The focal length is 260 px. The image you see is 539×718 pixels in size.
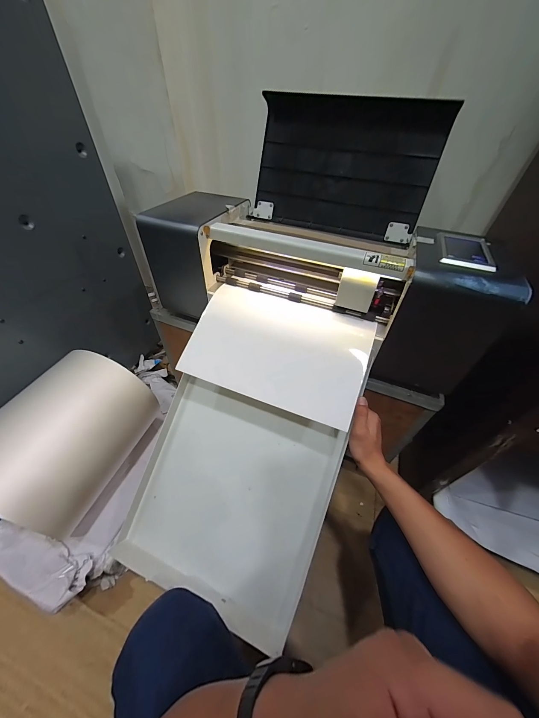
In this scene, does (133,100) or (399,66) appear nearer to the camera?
(399,66)

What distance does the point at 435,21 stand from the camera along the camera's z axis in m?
0.562

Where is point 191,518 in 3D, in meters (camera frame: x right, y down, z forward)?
(-0.154, 0.314, 0.503)

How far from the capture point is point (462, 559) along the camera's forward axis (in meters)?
0.336

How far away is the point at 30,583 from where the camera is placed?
52.4 cm

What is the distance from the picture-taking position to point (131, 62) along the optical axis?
73.8cm

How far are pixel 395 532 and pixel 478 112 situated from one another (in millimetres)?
954

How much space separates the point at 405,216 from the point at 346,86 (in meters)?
0.485

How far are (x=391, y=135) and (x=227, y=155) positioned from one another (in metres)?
0.643

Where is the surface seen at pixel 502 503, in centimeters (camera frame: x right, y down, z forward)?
(57.0, 35.2, 62.7)

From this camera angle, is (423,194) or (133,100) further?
(133,100)

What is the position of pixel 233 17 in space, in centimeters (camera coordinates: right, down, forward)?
(-9.4, -89.5, 67.1)

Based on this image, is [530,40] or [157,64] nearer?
[530,40]

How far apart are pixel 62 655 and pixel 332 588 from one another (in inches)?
23.31

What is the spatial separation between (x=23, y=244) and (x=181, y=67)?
695mm

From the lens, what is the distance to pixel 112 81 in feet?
2.590

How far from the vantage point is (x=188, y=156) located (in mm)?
874

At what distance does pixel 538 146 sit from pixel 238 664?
1.157 meters

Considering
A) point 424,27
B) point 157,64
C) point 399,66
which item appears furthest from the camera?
point 157,64

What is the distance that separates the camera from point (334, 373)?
0.451 m

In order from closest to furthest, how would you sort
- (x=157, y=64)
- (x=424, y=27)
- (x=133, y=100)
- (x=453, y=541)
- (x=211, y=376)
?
(x=453, y=541) → (x=211, y=376) → (x=424, y=27) → (x=157, y=64) → (x=133, y=100)

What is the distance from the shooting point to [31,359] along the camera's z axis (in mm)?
638

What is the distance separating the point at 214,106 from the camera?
82.0 cm
